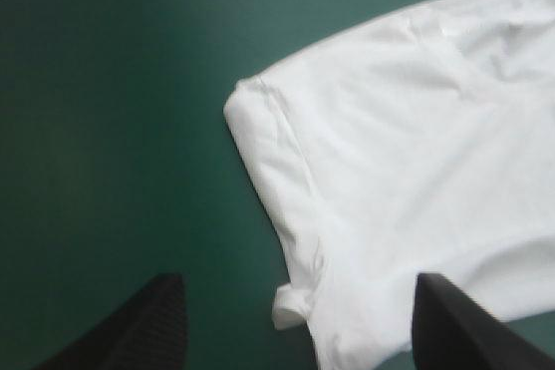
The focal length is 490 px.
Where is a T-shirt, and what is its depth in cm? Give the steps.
Pixel: (431, 163)
Edge pixels: (398, 11), (512, 320)
Apparent size = √((512 - 398)² + (320 - 11)²) = 329 px
Actual size ≈ 30.0 cm
Depth = focal length × actual size / apparent size = 490 × 30.0 / 329 = 44.7 cm
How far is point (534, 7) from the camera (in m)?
0.479
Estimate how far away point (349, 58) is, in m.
0.463
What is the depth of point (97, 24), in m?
0.493
